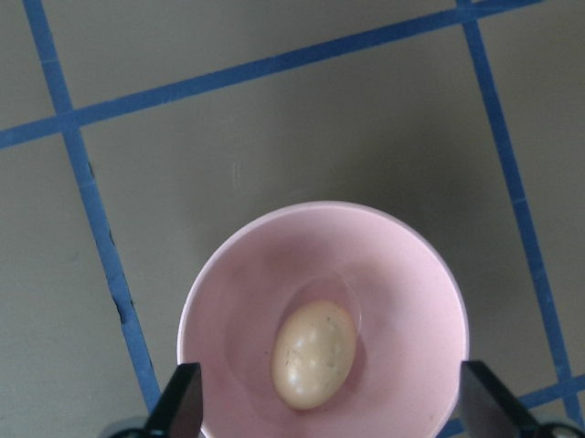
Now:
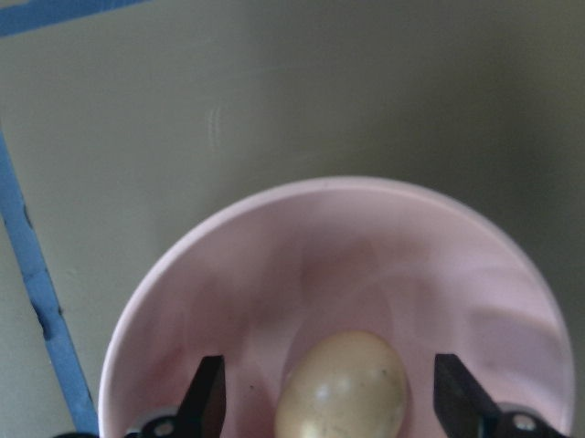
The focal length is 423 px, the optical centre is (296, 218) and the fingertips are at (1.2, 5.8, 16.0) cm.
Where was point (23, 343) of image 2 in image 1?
[106, 326]
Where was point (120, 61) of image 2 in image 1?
[174, 134]
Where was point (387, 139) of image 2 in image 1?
[352, 177]
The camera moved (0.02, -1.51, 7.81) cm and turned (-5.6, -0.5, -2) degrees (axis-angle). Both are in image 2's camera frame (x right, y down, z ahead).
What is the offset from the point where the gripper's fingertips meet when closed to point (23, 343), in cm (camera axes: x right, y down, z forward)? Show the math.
Match in image 1: (106, 326)
Lens distortion: small
With the camera's turn undone = (106, 326) rotated by (5.6, 0.5, 2) degrees = (111, 276)
Disparity in x = 111 - 23 = 88 px
Pixels from centre = 111 - 296 = -185 px
Depth = (focal length × move right - pixels from centre × move ahead) / disparity = (423 × 0.02 - (-185) × 7.81) / 88 = (8.46 - (-1444.85)) / 88 = 1453.31 / 88 = 16.5 cm
Right of the camera = (x - centre x) × depth / focal length = (23 - 296) × 16.5 / 423 = -10.6 cm
Down from the camera = (y - centre y) × depth / focal length = (343 - 218) × 16.5 / 423 = 4.9 cm
From the fingertips = (right, down, depth) - fingertips = (-10.6, 4.9, 16.5) - (1.2, 5.8, 16.0) = (-11.8, -0.9, 0.5) cm
Would the fingertips close on that exact spot? no
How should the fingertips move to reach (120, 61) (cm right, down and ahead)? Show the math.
Match in image 1: (174, 134)
Lens distortion: small
With the camera's turn undone = (174, 134) rotated by (5.6, 0.5, 2) degrees = (179, 86)
Disparity in x = 179 - 120 = 59 px
Pixels from centre = 179 - 296 = -117 px
Depth = (focal length × move right - pixels from centre × move ahead) / disparity = (423 × 0.02 - (-117) × 7.81) / 59 = (8.46 - (-913.77)) / 59 = 922.23 / 59 = 15.6 cm
Right of the camera = (x - centre x) × depth / focal length = (120 - 296) × 15.6 / 423 = -6.5 cm
Down from the camera = (y - centre y) × depth / focal length = (61 - 218) × 15.6 / 423 = -5.8 cm
From the fingertips = (right, down, depth) - fingertips = (-6.5, -5.8, 15.6) - (1.2, 5.8, 16.0) = (-7.7, -11.6, -0.4) cm
Would the fingertips close on that exact spot? no
